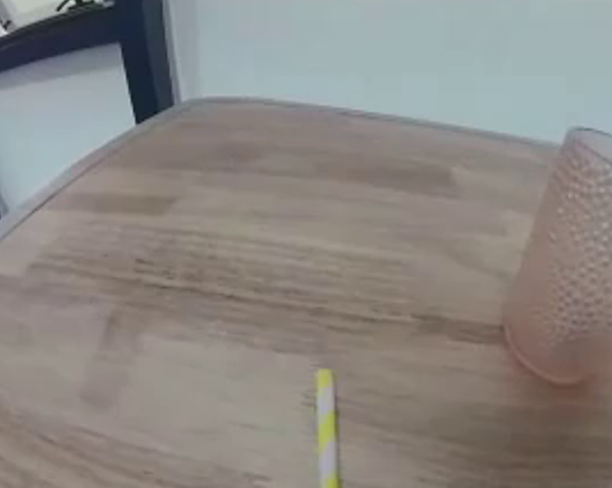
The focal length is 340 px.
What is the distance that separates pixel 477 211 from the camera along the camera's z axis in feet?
0.800

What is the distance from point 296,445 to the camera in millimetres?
107

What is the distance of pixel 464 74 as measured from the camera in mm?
705

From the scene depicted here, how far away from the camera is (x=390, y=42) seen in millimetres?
704

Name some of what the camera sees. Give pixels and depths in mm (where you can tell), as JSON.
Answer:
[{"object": "counter", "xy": [30, 408], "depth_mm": 114}, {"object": "straw", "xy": [324, 434]}, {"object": "cup", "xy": [603, 260]}]

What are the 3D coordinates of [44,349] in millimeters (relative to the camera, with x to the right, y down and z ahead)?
(-126, 44, 140)

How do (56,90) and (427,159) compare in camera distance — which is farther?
(56,90)

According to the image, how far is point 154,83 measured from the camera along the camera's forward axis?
29.32 inches

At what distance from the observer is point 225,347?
0.143m

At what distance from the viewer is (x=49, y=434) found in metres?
0.106

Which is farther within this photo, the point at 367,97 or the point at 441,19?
the point at 367,97

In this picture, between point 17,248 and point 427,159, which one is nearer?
point 17,248

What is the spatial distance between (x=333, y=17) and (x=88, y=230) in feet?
2.290

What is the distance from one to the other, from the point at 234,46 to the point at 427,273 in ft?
2.566

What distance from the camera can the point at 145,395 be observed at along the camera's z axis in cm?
12.3

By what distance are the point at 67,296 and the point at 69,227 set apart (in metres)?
0.080

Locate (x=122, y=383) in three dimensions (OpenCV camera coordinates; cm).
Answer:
(-7.8, 5.5, 12.7)

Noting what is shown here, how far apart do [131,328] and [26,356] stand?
5.6cm
